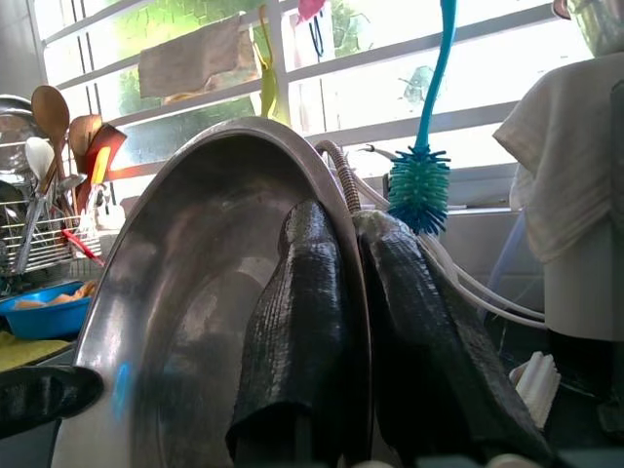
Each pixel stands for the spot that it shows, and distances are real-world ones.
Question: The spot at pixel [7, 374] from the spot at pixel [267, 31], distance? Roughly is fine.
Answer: Around 59 cm.

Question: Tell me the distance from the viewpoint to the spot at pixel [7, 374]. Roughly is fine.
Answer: Approximately 18 cm.

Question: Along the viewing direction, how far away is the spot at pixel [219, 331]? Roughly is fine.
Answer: The depth is 18 cm.

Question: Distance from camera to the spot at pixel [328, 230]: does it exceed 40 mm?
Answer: yes

